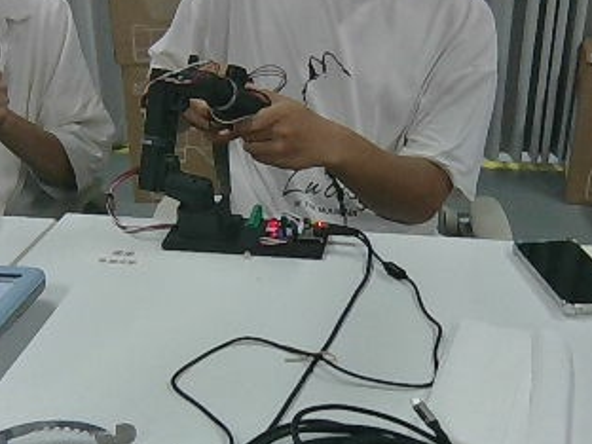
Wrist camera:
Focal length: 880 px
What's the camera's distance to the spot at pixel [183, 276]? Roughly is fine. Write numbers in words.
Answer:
One hundred two centimetres
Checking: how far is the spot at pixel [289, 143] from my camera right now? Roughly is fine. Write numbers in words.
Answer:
One hundred thirteen centimetres
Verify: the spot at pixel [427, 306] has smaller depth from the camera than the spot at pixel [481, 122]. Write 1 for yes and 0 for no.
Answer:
1
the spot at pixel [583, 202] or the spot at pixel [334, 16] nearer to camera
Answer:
The spot at pixel [334, 16]
